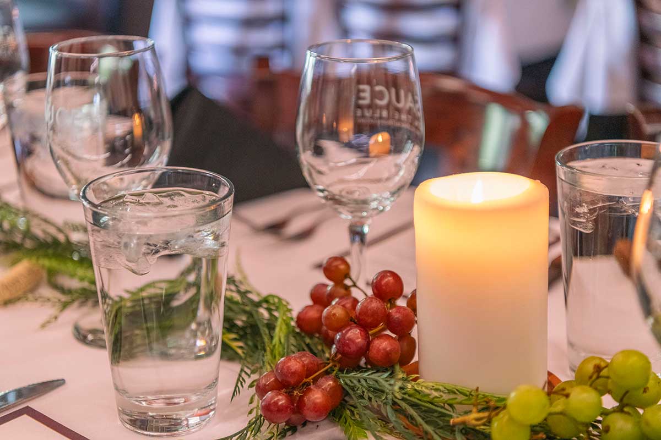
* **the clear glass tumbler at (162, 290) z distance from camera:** 0.674 metres
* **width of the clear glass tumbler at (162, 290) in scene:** 0.070 metres
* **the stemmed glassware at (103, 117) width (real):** 0.088 metres
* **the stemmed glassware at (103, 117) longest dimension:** 0.218 metres
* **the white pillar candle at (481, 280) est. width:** 0.070 metres
